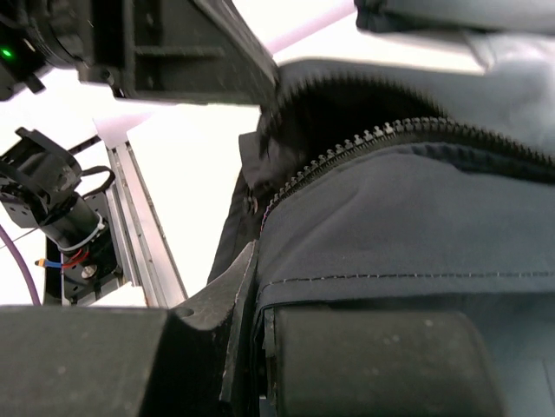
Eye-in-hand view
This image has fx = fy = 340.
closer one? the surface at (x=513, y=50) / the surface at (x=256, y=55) the surface at (x=256, y=55)
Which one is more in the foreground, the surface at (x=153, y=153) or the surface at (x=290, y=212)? the surface at (x=290, y=212)
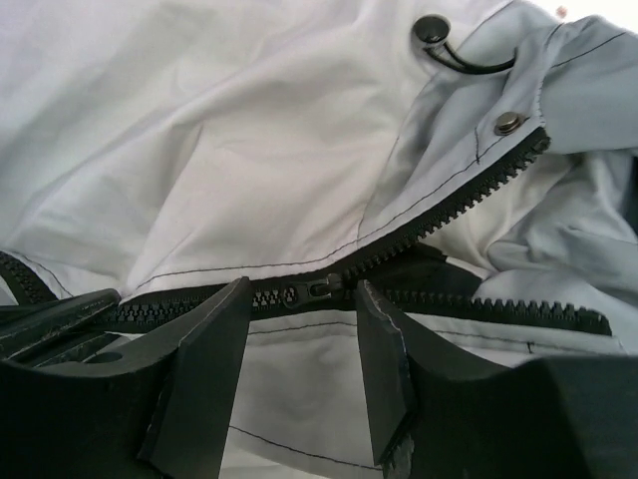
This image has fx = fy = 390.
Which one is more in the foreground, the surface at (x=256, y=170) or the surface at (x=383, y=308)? the surface at (x=383, y=308)
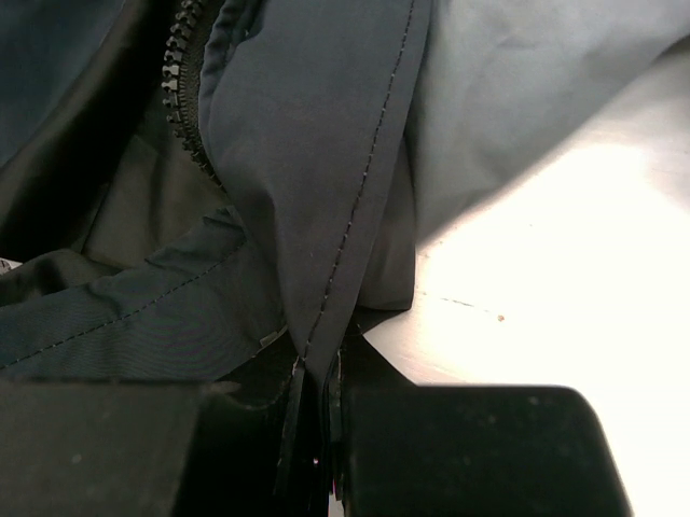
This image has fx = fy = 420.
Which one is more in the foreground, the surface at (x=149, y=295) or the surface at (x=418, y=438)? the surface at (x=418, y=438)
